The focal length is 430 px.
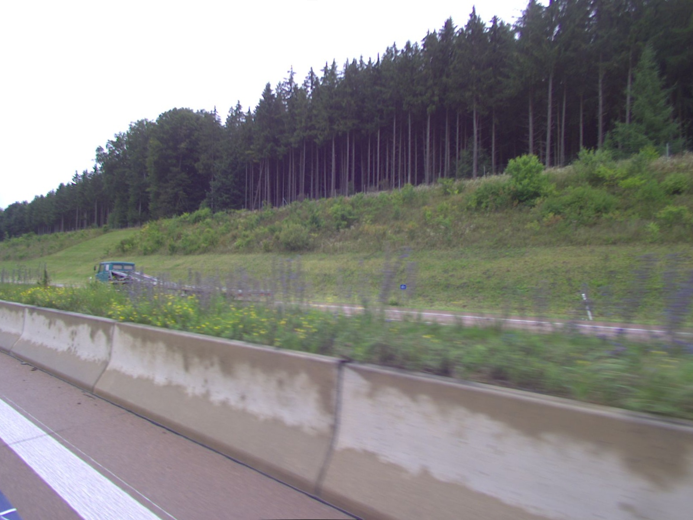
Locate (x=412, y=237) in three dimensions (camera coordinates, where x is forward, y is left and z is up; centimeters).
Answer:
(3720, -558, 184)

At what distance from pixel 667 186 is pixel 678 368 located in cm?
3529

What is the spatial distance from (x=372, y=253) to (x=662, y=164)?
76.3 feet

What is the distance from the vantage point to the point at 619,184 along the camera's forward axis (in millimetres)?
34163

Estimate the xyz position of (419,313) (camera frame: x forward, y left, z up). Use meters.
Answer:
(4.09, -0.67, -0.48)

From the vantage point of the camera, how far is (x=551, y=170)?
41299 millimetres

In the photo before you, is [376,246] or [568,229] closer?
[568,229]

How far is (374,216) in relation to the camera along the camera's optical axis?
150ft

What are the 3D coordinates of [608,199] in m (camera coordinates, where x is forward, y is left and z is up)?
(30.64, -17.67, 3.98)

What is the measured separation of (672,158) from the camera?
119ft

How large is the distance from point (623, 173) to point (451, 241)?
13182mm

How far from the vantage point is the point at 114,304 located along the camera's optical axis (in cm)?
709

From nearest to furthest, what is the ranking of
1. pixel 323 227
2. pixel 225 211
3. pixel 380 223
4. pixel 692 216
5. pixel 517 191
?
pixel 692 216, pixel 517 191, pixel 380 223, pixel 323 227, pixel 225 211

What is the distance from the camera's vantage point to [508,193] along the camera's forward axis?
37071 mm

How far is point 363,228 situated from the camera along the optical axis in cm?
3886

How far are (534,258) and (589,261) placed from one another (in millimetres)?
3060

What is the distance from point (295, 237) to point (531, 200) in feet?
69.1

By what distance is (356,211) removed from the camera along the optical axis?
153 ft

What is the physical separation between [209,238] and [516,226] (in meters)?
38.2

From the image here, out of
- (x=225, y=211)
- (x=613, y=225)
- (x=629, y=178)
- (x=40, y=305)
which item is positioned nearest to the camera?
(x=40, y=305)

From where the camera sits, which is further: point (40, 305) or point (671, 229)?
point (671, 229)

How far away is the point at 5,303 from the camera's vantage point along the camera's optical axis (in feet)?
26.3

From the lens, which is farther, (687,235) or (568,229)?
(568,229)
